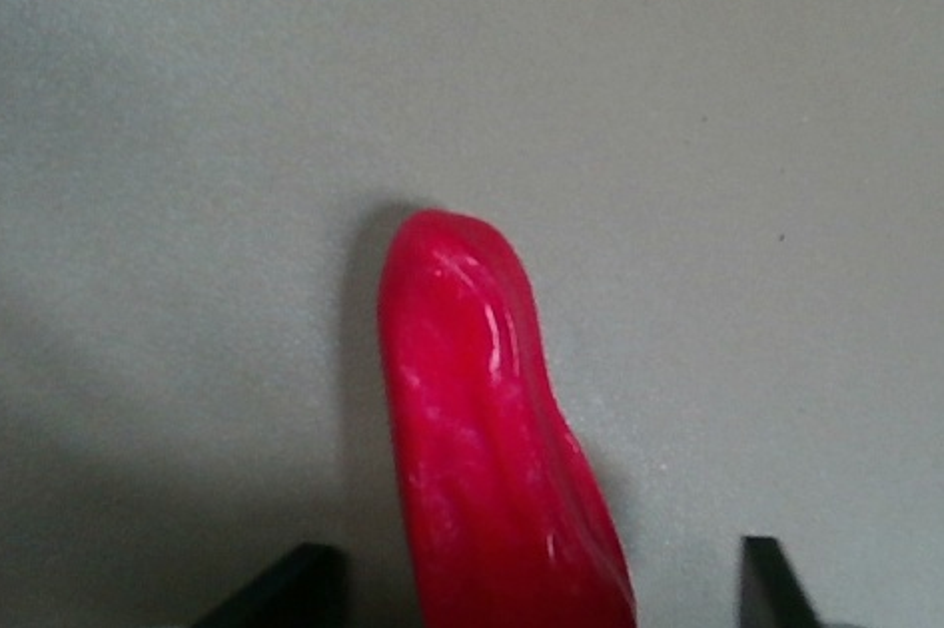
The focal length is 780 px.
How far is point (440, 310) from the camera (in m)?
0.121
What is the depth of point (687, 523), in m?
0.176
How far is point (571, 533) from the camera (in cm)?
12.7
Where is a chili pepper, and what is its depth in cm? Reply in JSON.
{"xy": [503, 509], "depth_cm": 12.3}
